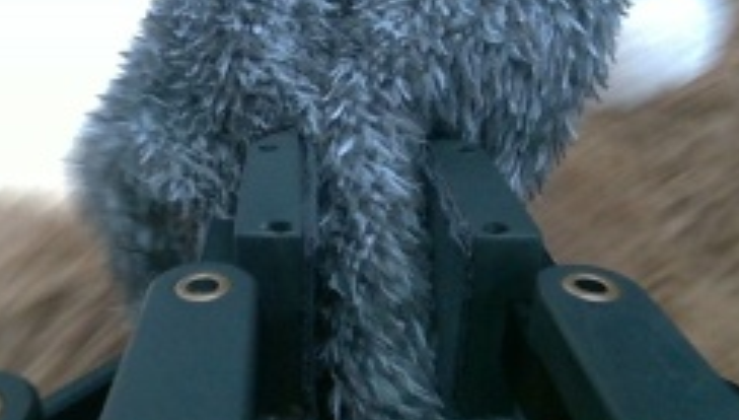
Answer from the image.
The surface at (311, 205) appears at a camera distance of 95 millimeters.
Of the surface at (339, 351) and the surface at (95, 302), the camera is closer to the surface at (339, 351).
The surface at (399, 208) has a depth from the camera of 99 millimeters.
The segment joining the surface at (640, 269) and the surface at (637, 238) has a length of 16 millimeters.
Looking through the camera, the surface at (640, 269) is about 283 millimeters away.
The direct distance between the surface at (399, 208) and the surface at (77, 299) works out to 202 millimeters.
